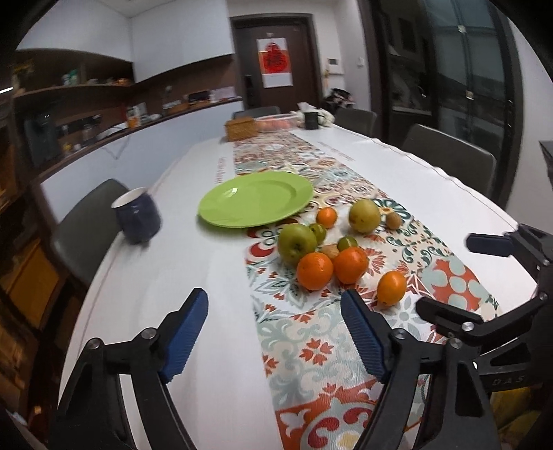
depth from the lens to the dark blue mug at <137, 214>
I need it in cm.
~31.2 centimeters
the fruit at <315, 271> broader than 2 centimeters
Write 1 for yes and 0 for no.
1
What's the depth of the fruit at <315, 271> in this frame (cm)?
~21.2 centimeters
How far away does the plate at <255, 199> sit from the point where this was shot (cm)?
~41.1 centimeters
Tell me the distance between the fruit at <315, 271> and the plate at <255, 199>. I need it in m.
~0.238 meters
